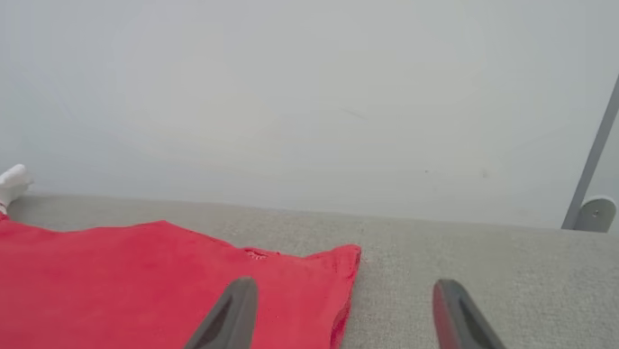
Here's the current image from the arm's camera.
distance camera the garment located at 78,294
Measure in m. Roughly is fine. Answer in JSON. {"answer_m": 0.28}
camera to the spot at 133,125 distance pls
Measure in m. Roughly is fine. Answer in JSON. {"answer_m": 0.53}
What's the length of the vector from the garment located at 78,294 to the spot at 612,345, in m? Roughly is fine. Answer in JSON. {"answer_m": 0.32}
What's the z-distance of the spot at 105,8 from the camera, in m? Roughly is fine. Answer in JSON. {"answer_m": 0.47}
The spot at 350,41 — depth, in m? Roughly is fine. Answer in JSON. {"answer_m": 0.44}
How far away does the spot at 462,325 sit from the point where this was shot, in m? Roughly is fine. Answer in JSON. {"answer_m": 0.08}
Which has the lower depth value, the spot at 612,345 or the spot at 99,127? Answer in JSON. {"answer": "spot at 612,345"}
